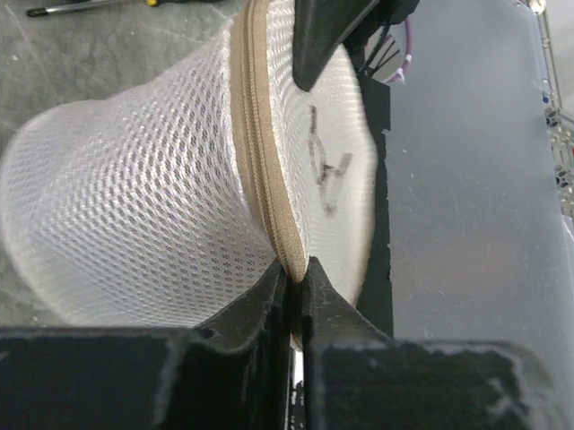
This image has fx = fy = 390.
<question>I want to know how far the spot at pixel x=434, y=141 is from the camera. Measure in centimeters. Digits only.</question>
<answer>51.4</answer>
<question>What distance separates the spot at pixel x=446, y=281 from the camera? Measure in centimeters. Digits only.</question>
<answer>46.1</answer>
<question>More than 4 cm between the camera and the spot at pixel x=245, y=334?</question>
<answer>Yes</answer>
